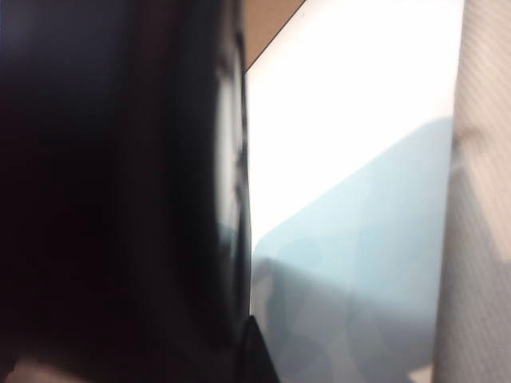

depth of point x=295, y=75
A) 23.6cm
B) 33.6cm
A
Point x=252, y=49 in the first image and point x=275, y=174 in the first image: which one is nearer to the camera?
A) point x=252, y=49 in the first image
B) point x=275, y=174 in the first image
B
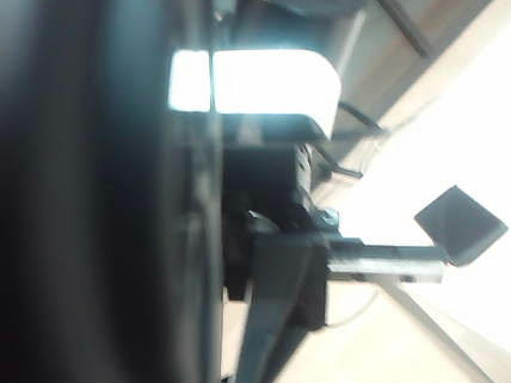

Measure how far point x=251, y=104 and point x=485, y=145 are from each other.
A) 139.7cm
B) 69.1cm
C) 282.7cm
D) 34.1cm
B
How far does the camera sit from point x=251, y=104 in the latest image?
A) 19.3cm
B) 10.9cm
A
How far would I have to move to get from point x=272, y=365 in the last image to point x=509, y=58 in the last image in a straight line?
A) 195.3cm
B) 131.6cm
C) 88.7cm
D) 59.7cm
C
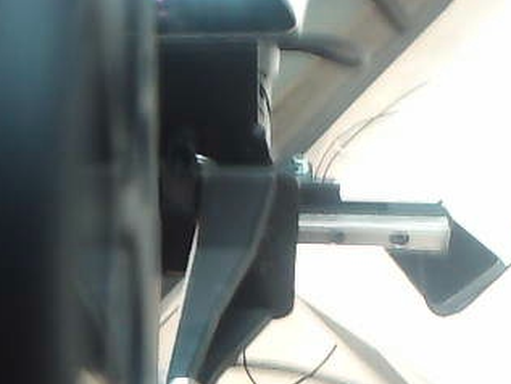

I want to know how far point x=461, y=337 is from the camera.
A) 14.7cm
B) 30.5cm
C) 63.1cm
C
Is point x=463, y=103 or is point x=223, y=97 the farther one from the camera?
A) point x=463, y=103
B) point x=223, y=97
A
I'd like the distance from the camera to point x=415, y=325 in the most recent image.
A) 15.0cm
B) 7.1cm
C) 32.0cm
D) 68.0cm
D
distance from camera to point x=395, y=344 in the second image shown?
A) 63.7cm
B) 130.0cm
A
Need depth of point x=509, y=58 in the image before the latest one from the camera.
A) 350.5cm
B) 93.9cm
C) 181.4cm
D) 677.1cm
B
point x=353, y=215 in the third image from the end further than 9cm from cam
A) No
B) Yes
B
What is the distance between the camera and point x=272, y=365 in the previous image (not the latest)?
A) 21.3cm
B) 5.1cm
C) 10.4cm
A
